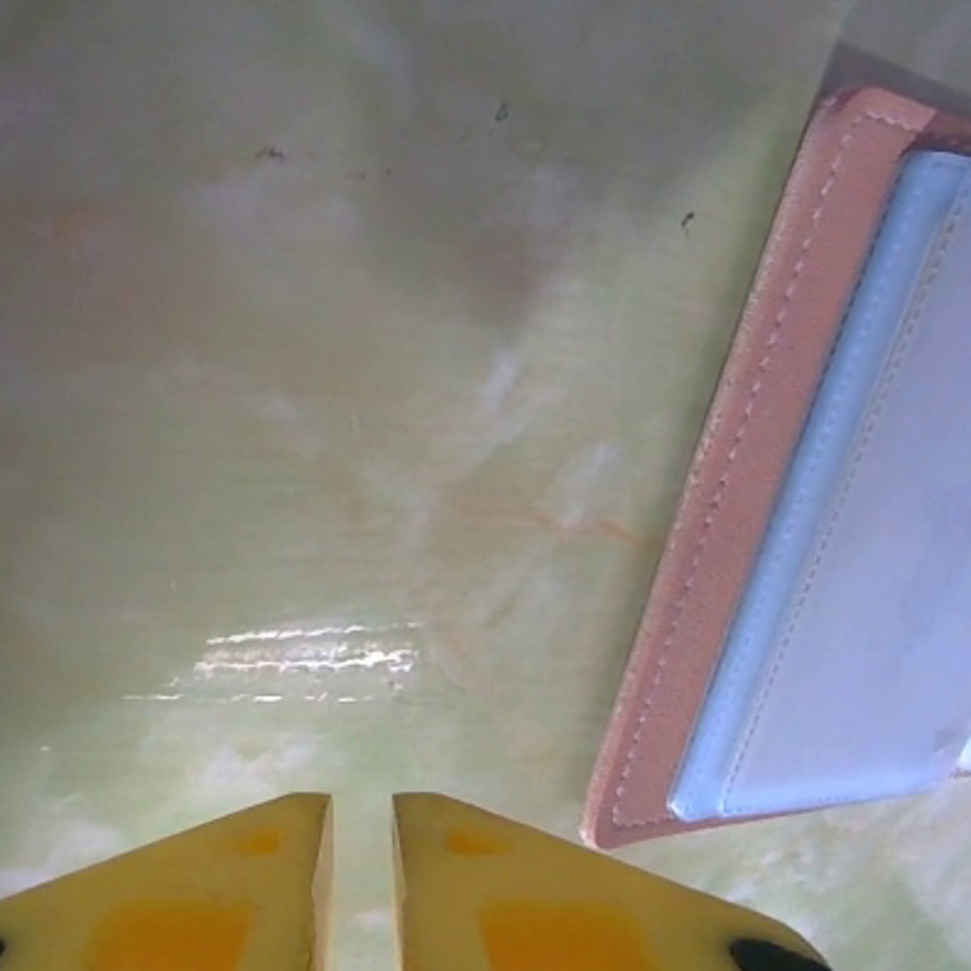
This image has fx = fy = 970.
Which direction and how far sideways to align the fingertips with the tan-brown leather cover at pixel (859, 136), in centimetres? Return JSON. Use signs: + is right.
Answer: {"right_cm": 5.9}
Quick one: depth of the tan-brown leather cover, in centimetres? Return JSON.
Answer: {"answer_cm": 11.4}
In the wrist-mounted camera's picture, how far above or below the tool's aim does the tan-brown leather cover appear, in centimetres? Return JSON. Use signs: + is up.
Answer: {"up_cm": 5.3}
